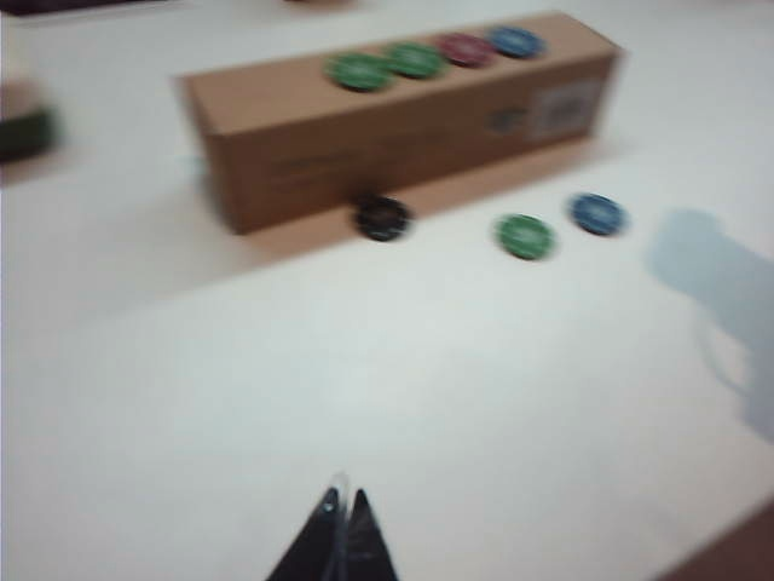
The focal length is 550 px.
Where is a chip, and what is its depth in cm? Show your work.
Pixel: (525, 236)
Edges: (498, 223), (550, 249)
Apparent size = sqrt((550 - 498)**2 + (249 - 223)**2) = 58 px
Physical size ~ 3.7 cm
Depth = focal length * physical size / apparent size = 550 * 3.7 / 58 = 35.1 cm
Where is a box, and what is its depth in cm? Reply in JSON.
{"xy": [296, 144], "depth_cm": 30.2}
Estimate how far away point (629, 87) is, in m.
0.482
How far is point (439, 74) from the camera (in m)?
0.336
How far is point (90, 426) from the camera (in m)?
0.246
